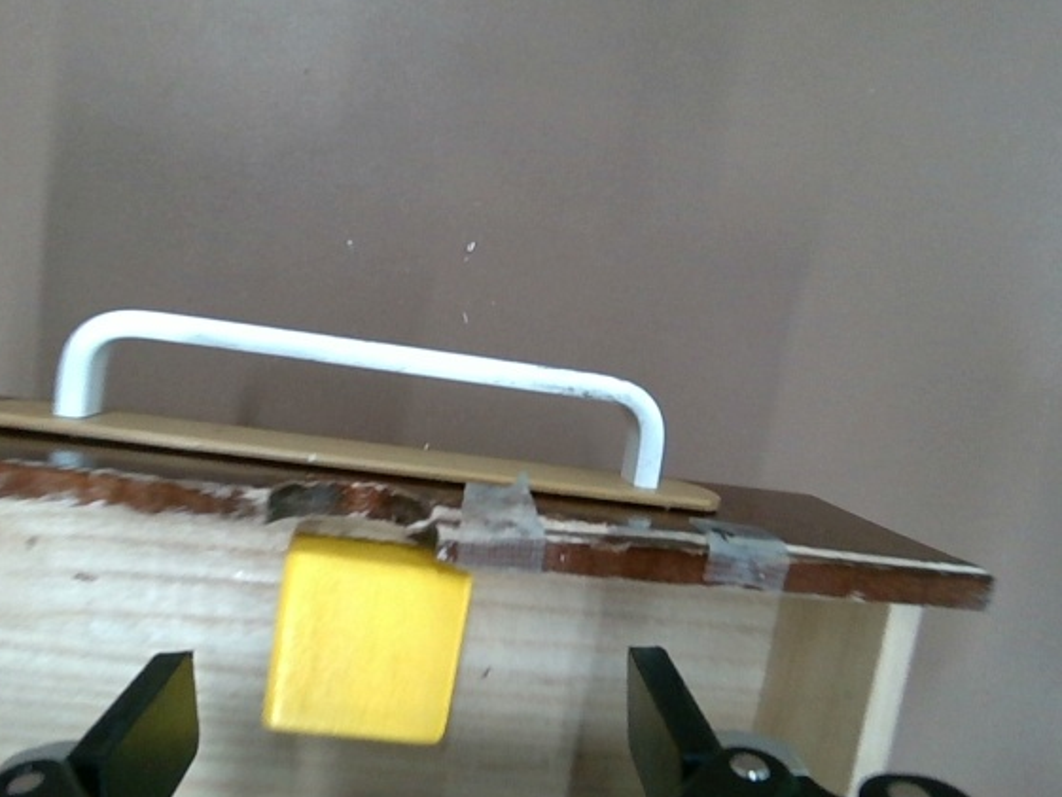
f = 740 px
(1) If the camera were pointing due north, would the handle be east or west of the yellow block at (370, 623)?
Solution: west
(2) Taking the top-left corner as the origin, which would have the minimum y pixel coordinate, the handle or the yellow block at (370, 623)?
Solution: the handle
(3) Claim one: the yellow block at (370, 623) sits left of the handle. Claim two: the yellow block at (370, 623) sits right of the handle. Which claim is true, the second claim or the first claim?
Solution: the second claim
